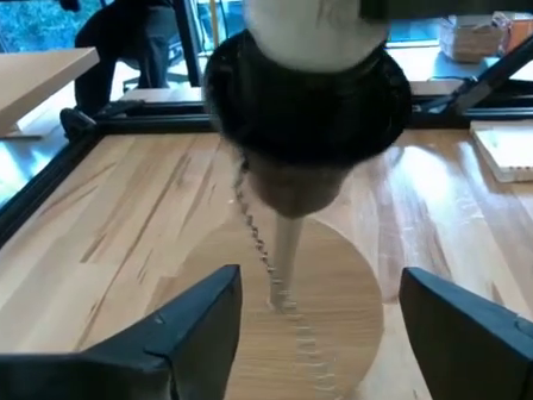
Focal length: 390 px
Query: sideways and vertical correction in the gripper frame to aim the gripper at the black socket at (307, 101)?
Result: left: 0.2 centimeters, then up: 4.8 centimeters
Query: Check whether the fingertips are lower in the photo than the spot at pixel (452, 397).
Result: no
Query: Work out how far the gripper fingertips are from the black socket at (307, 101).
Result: 5.5 centimeters
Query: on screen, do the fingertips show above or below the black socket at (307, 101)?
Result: below
